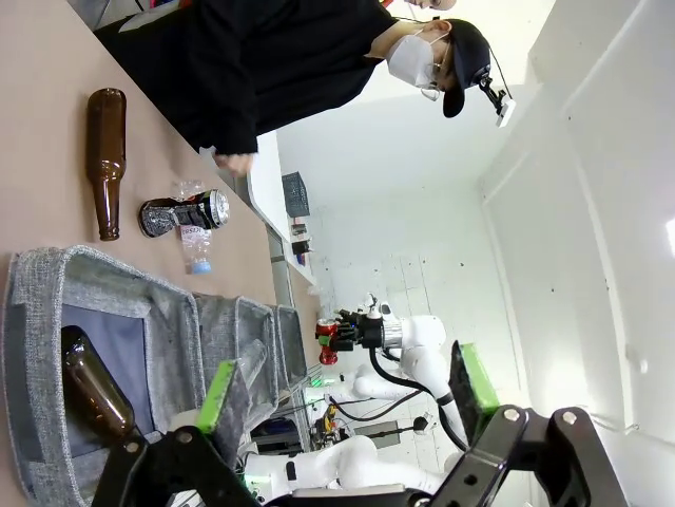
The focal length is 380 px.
Q: What distance separates the spot at pixel (x=396, y=168) from the camera? Use metres.
A: It's roughly 3.4m from the lens.
Q: I want to know how far the spot at pixel (x=53, y=189) is from the camera. Use metres.
A: That's 0.3m.
Q: depth from camera for the spot at pixel (x=426, y=52)
Use metres.
A: About 0.7m from the camera.
Q: Which is nearer to the camera, would you say: the spot at pixel (x=403, y=213) or the spot at pixel (x=542, y=69)?
A: The spot at pixel (x=542, y=69), by the look of it.
Q: Say how far the spot at pixel (x=396, y=168) is from the spot at pixel (x=426, y=312). Use metres.
A: Roughly 1.5m in a straight line.
